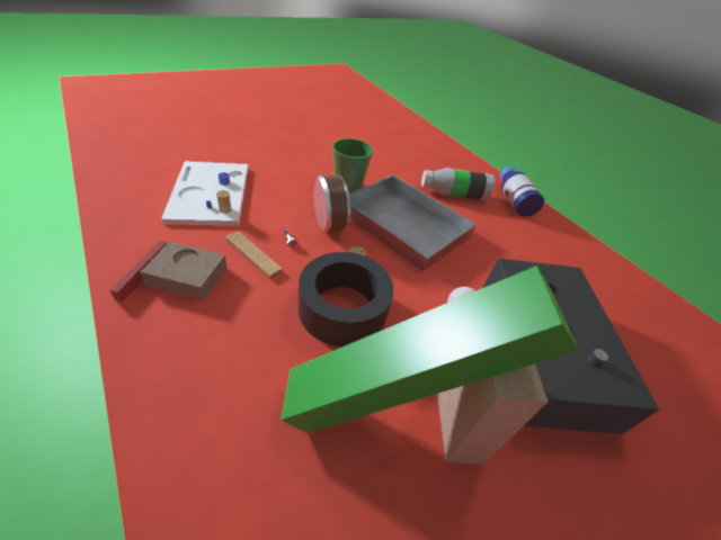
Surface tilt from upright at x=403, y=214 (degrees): 90
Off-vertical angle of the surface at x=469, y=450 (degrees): 0
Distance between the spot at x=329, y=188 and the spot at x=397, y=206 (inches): 6.5
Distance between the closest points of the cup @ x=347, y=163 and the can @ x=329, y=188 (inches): 2.0
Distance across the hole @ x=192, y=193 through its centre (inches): 1.6
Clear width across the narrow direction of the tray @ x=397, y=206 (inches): 4.9
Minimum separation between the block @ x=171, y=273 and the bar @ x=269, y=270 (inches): 1.2
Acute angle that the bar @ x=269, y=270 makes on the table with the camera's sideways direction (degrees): 43
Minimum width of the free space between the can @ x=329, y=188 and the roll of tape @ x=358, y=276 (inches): 2.8
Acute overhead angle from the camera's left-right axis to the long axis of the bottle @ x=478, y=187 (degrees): 4
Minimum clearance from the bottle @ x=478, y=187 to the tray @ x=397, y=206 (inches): 1.3
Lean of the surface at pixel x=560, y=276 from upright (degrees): 90
